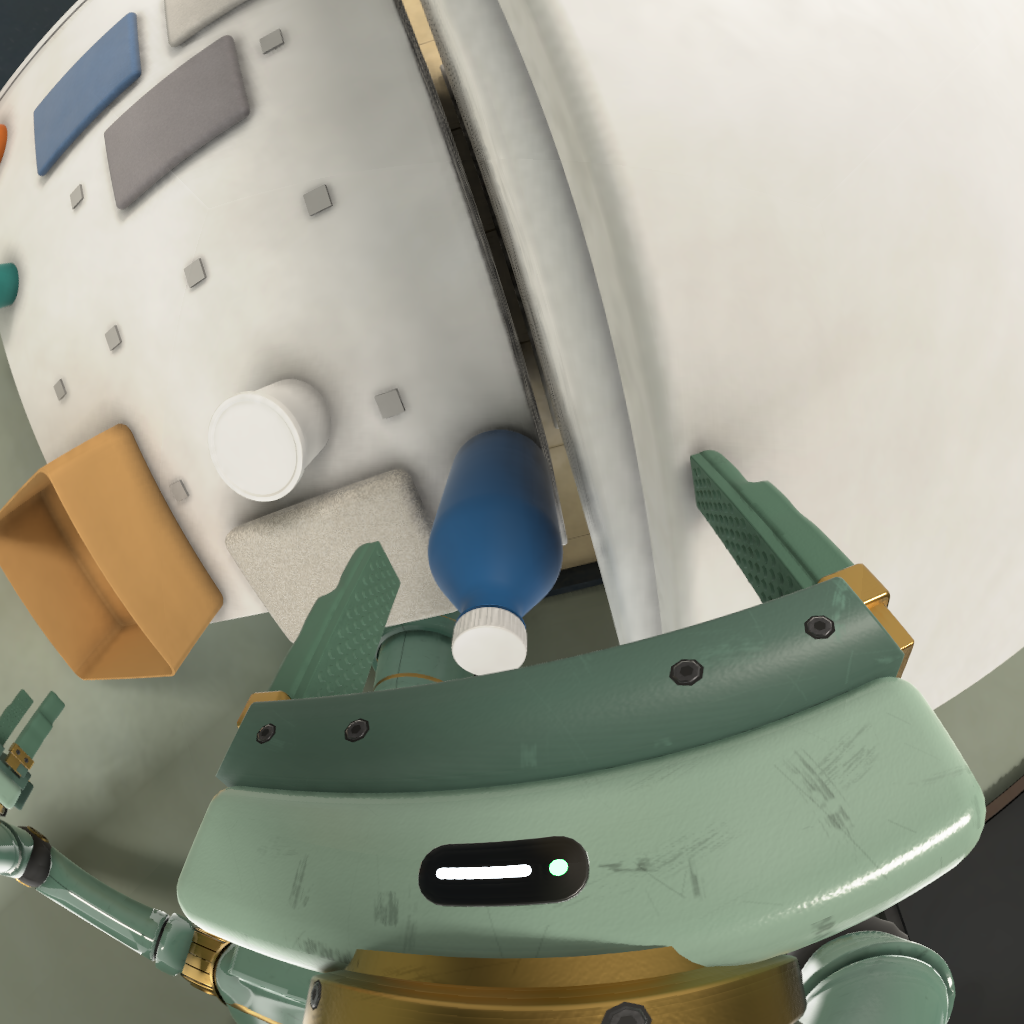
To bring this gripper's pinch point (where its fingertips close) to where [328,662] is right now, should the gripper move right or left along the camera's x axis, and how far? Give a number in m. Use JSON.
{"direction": "left", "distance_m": 0.056}

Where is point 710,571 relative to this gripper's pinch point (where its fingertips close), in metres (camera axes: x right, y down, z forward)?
(0.071, 0.020, 0.013)

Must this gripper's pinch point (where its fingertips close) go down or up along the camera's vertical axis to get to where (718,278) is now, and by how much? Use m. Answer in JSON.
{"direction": "up", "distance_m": 0.076}

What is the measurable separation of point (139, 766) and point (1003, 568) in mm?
1234

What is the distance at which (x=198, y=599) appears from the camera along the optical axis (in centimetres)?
49.5

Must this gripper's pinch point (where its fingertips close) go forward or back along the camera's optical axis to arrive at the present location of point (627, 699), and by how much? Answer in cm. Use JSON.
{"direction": "back", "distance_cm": 9.8}

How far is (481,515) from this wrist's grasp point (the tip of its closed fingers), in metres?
0.14

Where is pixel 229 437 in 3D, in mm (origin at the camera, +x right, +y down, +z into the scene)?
(-256, -67, 347)

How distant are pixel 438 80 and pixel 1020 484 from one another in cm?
143.8

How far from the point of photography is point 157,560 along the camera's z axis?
43.9cm

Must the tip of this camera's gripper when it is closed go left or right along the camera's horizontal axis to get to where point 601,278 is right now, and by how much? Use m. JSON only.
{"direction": "right", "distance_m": 0.025}

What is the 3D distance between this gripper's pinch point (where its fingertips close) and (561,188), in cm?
13.9

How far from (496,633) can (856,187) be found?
10.21 inches

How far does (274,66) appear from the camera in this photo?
0.24 metres

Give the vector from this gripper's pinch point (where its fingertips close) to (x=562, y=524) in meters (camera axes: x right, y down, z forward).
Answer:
(0.047, 0.010, 0.339)

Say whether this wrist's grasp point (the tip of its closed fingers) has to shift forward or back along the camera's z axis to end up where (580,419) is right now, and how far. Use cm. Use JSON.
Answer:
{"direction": "forward", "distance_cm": 7.2}

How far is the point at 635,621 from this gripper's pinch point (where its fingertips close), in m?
0.15

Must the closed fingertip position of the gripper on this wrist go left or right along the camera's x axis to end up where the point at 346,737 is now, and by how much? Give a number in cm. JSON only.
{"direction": "left", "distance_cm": 3.4}

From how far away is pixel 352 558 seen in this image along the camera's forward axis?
149mm

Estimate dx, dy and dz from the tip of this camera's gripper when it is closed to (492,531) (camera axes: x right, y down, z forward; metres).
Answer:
(-0.021, 0.008, 0.133)
